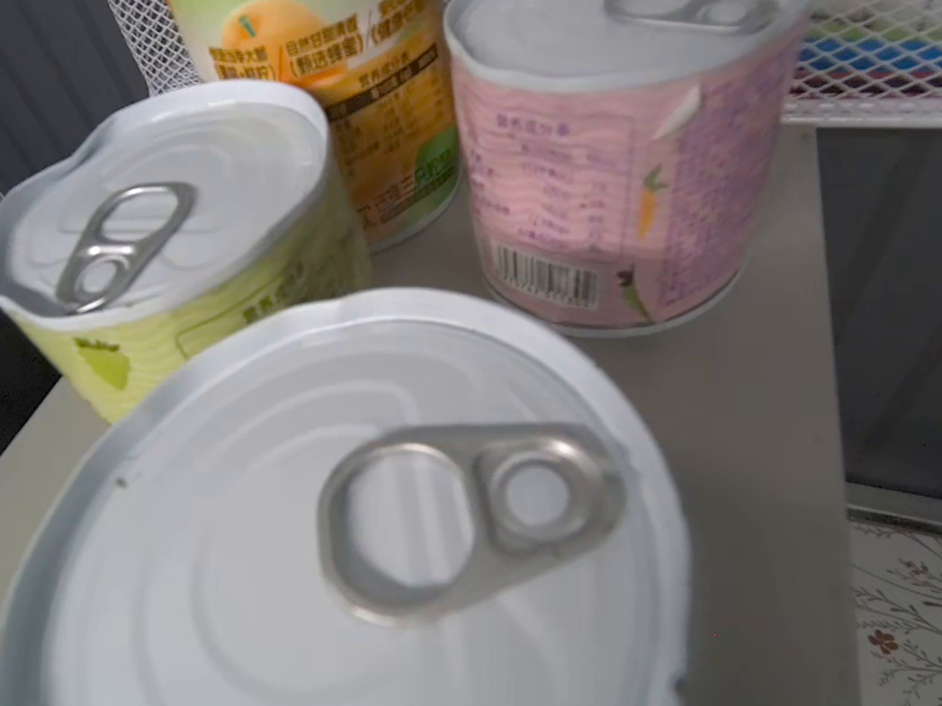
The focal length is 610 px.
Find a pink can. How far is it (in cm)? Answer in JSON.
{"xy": [616, 175], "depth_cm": 12.2}
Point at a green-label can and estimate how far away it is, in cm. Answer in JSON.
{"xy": [157, 241], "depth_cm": 11.5}
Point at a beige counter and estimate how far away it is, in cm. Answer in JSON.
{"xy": [767, 428], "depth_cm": 13.1}
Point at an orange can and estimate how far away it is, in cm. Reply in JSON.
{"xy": [308, 45], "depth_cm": 15.0}
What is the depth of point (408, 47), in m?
0.163
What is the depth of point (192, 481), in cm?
8.3
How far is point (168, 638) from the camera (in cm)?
7.0
